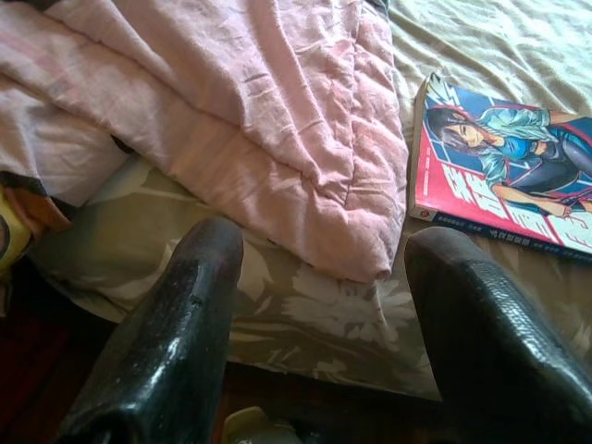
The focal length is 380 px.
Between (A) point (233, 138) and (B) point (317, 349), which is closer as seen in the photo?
(A) point (233, 138)

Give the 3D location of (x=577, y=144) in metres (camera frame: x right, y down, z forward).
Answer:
(0.245, -0.065, 0.316)

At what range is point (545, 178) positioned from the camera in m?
0.293

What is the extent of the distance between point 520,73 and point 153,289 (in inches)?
17.31

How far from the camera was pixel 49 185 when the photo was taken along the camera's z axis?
0.719 feet

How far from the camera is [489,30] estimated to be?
41.3 centimetres

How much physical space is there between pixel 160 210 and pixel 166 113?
65 mm

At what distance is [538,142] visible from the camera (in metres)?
0.313

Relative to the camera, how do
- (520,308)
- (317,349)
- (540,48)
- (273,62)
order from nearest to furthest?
(520,308) < (273,62) < (317,349) < (540,48)

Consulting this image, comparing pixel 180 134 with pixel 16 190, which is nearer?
pixel 16 190

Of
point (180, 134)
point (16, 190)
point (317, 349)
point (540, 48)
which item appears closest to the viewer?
point (16, 190)

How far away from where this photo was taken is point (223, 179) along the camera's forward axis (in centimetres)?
24.9

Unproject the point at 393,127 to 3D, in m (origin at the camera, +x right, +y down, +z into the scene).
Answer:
(0.077, -0.073, 0.289)

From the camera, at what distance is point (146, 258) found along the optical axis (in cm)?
26.4

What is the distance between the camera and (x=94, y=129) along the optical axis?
229 millimetres

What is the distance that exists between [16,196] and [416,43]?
0.374m

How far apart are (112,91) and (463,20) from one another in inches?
15.16

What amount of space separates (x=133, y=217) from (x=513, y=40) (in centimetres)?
44.1

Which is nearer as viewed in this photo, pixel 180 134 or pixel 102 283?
pixel 180 134

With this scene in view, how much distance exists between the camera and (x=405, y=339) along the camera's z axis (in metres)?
0.285

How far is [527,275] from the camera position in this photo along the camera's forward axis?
266mm

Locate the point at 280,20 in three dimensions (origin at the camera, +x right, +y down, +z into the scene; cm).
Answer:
(-1.1, -15.8, 29.1)

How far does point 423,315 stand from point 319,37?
10.86 inches
